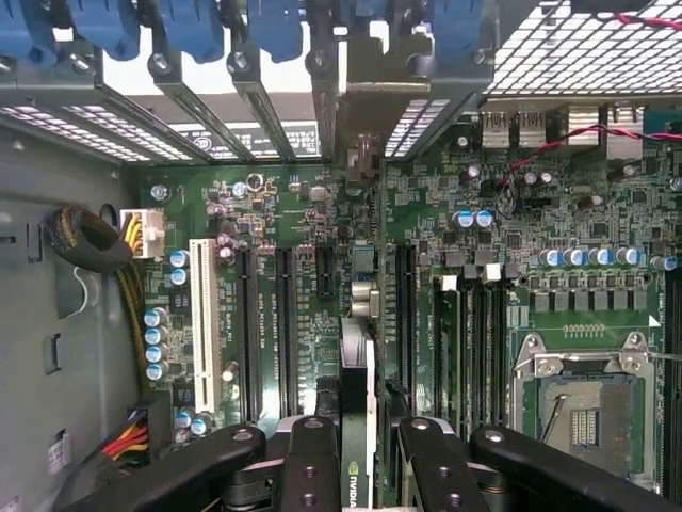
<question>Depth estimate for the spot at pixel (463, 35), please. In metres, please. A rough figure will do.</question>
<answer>0.10</answer>
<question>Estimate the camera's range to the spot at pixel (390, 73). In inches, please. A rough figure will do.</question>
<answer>4</answer>
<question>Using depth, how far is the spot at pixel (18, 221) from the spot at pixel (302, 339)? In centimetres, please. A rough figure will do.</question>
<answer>13</answer>
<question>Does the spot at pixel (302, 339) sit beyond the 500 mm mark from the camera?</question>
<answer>No</answer>
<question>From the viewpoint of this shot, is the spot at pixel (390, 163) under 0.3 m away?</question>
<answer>Yes</answer>
